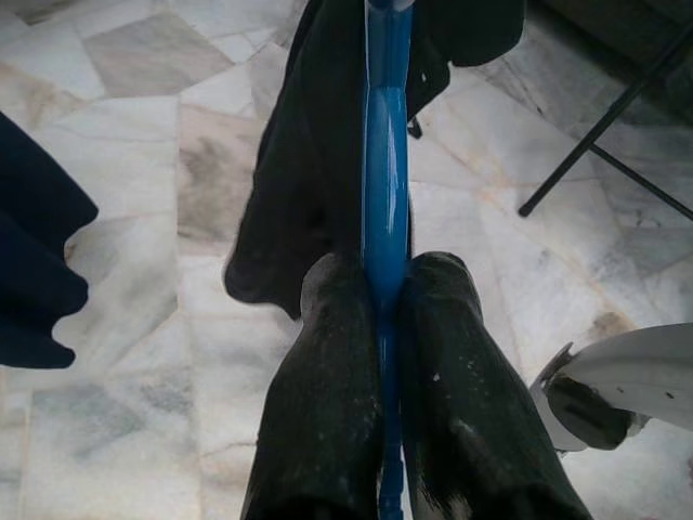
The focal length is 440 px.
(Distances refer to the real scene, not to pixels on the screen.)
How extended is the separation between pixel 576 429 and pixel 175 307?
0.643 meters

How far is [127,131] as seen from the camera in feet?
2.965

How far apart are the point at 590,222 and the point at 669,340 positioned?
0.679 m

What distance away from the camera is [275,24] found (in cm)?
105.5

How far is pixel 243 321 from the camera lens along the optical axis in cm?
76.8

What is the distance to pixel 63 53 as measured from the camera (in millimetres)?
961

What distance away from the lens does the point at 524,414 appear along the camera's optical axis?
0.060 meters

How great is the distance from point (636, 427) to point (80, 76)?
1.160 metres

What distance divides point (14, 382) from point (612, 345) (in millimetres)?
846

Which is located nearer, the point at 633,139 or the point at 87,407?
the point at 87,407

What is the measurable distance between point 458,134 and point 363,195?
0.959 meters

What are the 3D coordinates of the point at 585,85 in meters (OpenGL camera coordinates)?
(0.597, 0.442, -1.076)

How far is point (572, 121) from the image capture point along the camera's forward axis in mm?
1023

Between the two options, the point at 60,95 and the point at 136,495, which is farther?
the point at 60,95

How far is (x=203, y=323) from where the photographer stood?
2.495 feet

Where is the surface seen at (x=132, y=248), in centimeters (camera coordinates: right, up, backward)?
(-40.7, 2.2, -80.8)

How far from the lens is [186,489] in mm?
658

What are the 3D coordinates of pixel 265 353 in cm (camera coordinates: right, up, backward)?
(-14.3, -16.2, -74.8)

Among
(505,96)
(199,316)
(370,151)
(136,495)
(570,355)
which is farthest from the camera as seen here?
(505,96)

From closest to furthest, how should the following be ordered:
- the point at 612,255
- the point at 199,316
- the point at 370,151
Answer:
1. the point at 370,151
2. the point at 199,316
3. the point at 612,255

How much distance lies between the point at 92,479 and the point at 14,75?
855 millimetres

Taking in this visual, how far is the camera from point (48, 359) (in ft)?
1.953

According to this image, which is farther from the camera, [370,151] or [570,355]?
[570,355]
